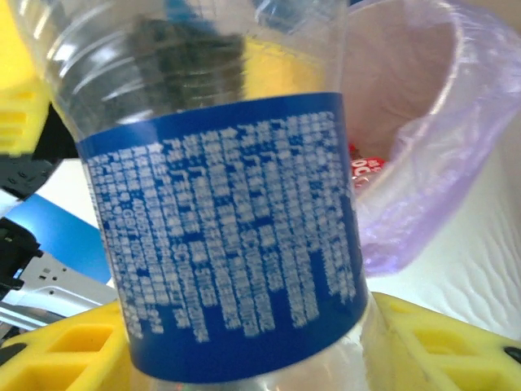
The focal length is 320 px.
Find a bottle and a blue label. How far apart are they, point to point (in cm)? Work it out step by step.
Bottle: pixel (232, 221), depth ~ 5.6 cm
Blue label: pixel (225, 208), depth ~ 5.6 cm
Offset across the image ~ 0.3 cm
Depth offset = 5.6 - 5.6 = 0.0 cm
Straight-line distance = sqrt(offset across the image**2 + depth offset**2) = sqrt(0.3**2 + 0.0**2) = 0.3 cm
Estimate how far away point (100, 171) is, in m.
0.06
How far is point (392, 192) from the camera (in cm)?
14.1
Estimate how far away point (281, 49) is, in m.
0.06
